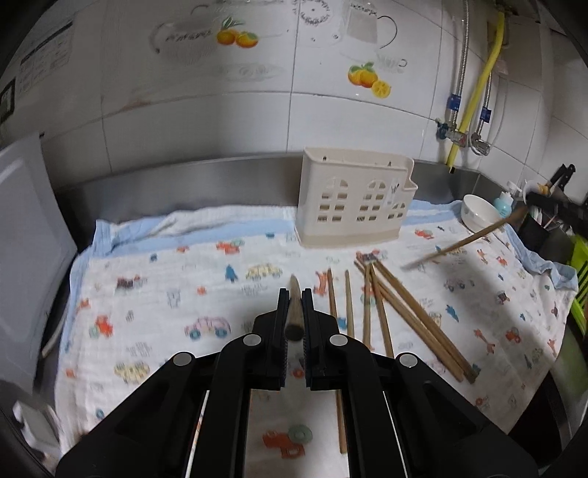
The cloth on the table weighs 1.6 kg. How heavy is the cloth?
The cloth weighs 1.6 kg.

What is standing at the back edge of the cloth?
It's a cream plastic utensil holder with holes in its side.

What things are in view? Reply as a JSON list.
["utensil holder", "chopsticks", "patterned cloth", "tiled wall", "yellow hose", "metal pipes", "white bowl", "black gripper"]

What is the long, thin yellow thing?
a gas hose

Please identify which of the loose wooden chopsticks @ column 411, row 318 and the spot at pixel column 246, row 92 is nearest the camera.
The loose wooden chopsticks @ column 411, row 318 is the nearer one.

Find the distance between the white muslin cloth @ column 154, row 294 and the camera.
251mm, roughly.

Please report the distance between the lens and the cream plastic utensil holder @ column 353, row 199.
The cream plastic utensil holder @ column 353, row 199 sits about 307mm away.

